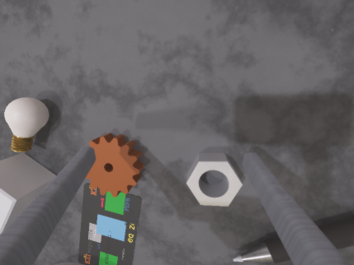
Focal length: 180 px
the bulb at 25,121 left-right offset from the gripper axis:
107 millimeters to the left
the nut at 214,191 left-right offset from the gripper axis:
34 millimeters to the right
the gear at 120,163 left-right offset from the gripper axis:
38 millimeters to the left
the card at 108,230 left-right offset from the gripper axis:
55 millimeters to the left
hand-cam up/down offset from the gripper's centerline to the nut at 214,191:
37 millimeters down
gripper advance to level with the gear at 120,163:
21 millimeters
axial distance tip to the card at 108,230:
14 millimeters
